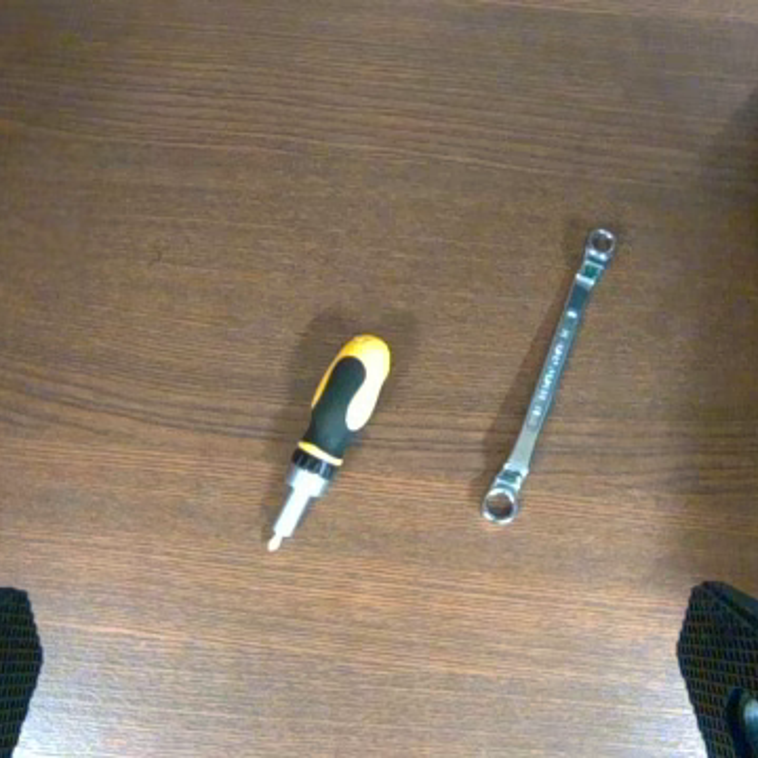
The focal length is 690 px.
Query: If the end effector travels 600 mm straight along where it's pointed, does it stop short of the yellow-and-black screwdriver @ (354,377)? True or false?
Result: False
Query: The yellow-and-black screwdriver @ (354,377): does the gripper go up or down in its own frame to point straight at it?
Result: Down
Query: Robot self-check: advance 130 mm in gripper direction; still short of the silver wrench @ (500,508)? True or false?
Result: True
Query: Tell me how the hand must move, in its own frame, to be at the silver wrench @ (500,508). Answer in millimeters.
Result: Right: 72 mm / down: 145 mm / forward: 221 mm
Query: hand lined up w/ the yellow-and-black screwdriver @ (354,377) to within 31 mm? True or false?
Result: False
